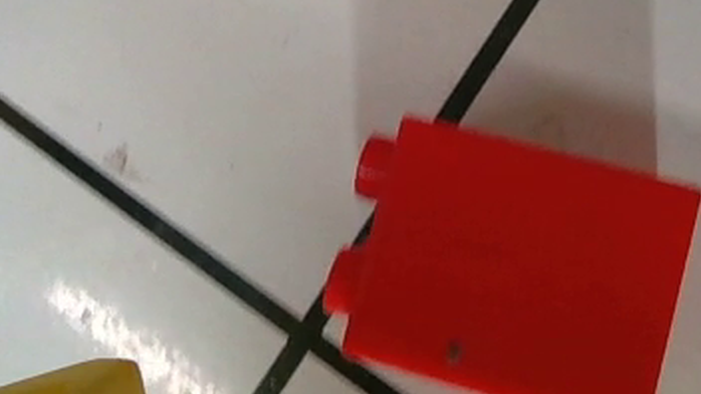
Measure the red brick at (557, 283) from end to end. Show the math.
Real size ≈ 4.2 cm
Edges: (372, 234), (674, 315)
Apparent size = √((674 - 372)² + (315 - 234)²) = 313 px
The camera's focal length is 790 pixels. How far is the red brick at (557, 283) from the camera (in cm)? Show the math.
Depth = focal length · real size / apparent size = 790 · 4.2 / 313 = 10.6 cm
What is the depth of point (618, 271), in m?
0.11
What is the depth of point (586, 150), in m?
0.13
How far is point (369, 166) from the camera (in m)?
0.12
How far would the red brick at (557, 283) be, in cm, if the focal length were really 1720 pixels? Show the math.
Depth = focal length · real size / apparent size = 1720 · 4.2 / 313 = 23.1 cm
